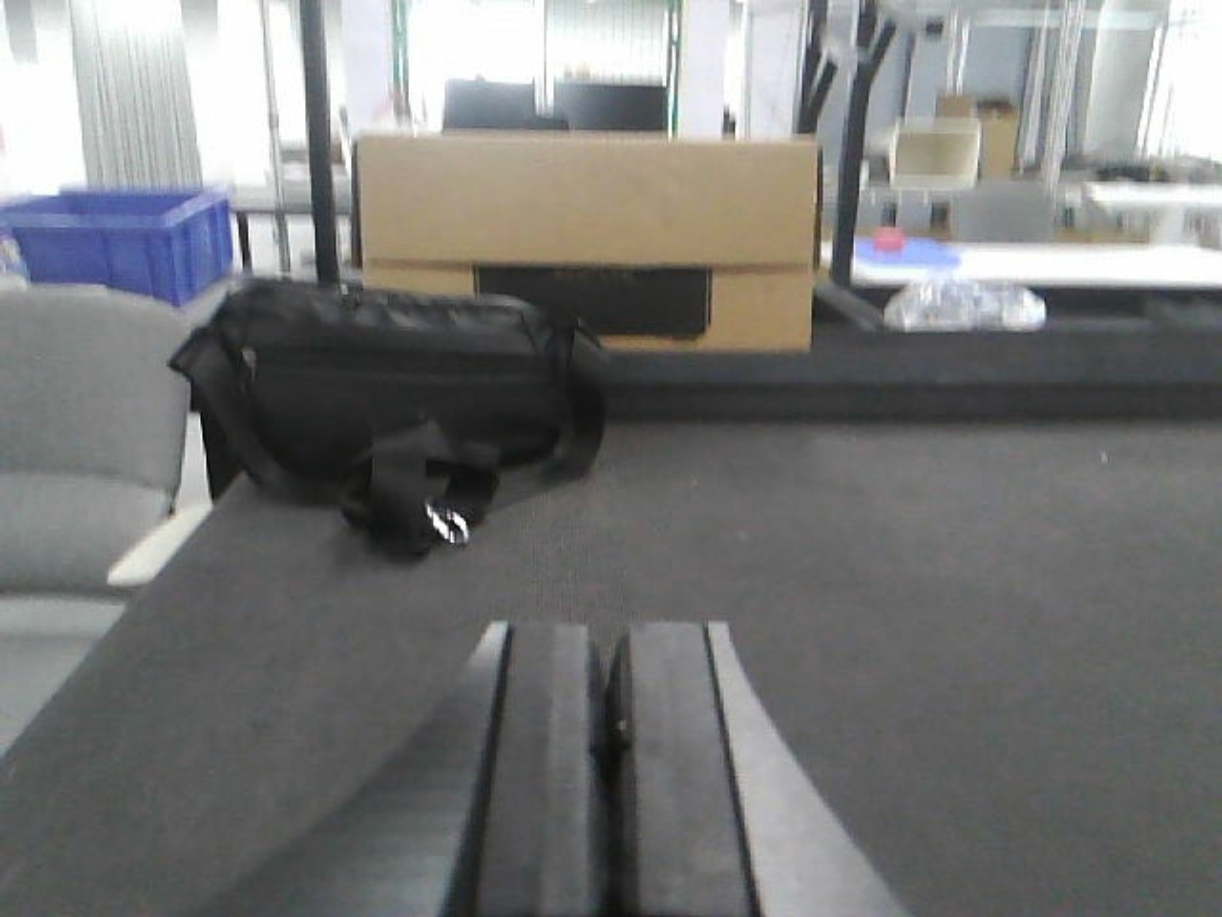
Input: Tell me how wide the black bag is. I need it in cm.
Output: Close to 33.0 cm.
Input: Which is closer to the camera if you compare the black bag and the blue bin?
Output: I'd say the black bag.
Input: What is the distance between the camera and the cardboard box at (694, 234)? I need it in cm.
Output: I'd say 92.3 cm.
